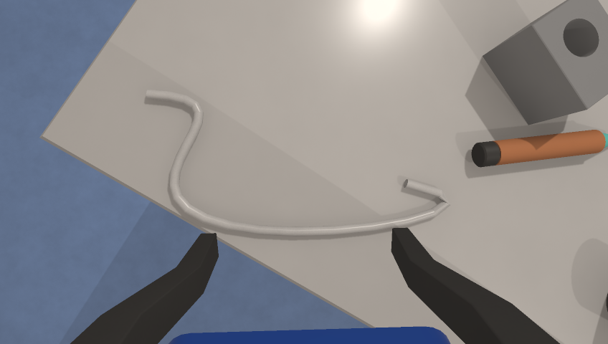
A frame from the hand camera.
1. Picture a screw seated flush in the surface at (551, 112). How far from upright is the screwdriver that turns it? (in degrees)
90
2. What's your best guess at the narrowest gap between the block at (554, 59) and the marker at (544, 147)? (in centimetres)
0.9
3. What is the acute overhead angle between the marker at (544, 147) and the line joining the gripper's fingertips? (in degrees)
5
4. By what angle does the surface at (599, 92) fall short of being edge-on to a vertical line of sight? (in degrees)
90
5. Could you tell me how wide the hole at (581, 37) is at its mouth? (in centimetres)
2.5
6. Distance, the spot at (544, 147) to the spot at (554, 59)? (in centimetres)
6.2
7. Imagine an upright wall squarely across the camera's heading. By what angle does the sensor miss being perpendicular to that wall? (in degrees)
8
